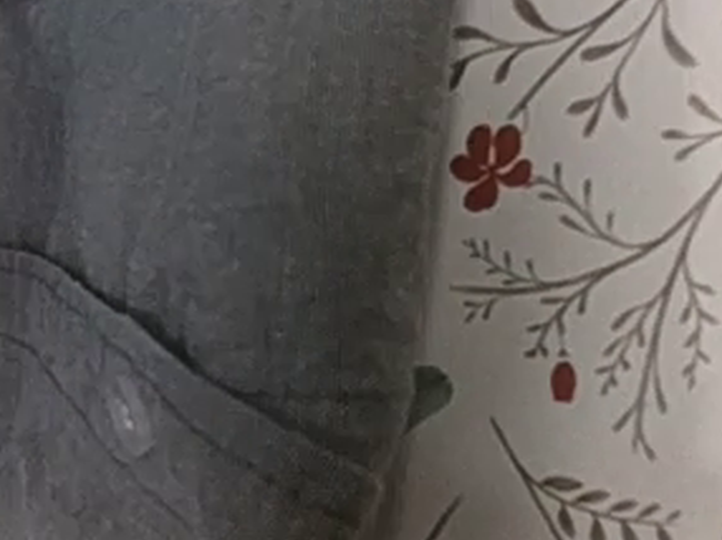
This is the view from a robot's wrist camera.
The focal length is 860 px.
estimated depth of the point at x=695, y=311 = 16.6 centimeters
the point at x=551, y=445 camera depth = 17.6 centimeters
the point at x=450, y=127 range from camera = 19.1 centimeters
